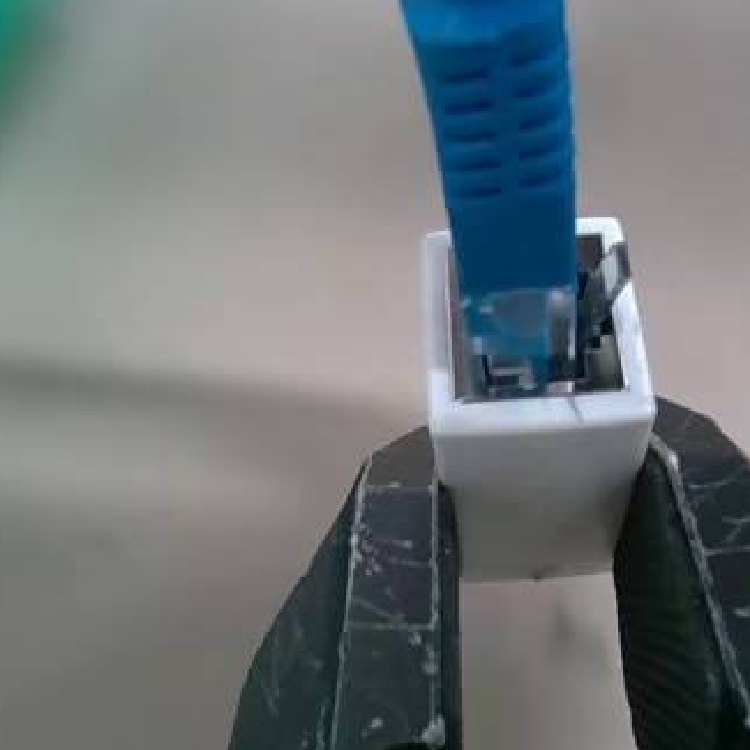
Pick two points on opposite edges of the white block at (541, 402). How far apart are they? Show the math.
True size: about 1.9 cm
Edge pixels: (427, 407), (654, 399)
Size in the image = sqrt((654 - 427)^2 + (407 - 399)^2) = 227 px
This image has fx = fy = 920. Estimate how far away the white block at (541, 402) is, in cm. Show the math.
Distance from the camera = focal length * true size / size in the image = 920 * 1.9 / 227 = 7.7 cm
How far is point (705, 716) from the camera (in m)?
0.061
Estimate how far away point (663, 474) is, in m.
0.076
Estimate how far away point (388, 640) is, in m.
0.064
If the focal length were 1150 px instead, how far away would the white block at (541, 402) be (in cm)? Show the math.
Distance from the camera = focal length * true size / size in the image = 1150 * 1.9 / 227 = 9.6 cm
